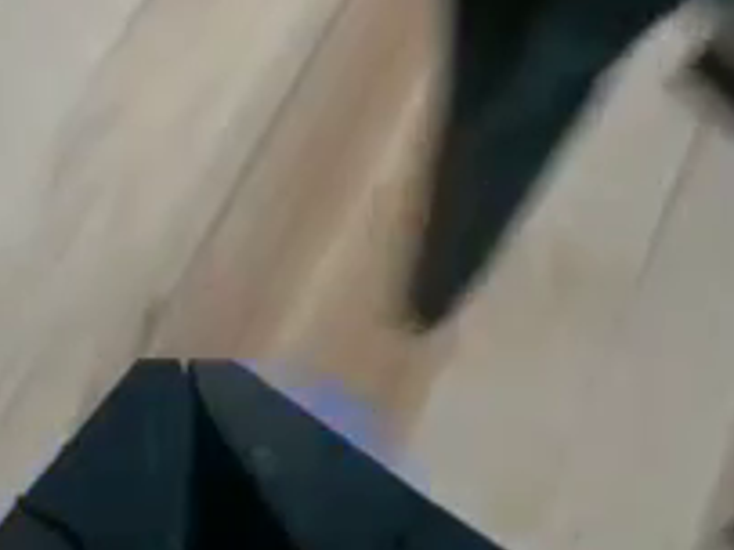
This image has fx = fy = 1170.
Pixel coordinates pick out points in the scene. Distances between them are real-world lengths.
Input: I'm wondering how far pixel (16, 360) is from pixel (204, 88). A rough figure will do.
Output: 10 cm
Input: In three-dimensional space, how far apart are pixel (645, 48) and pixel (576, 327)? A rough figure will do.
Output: 11 cm
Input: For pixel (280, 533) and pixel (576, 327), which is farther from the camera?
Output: Pixel (576, 327)
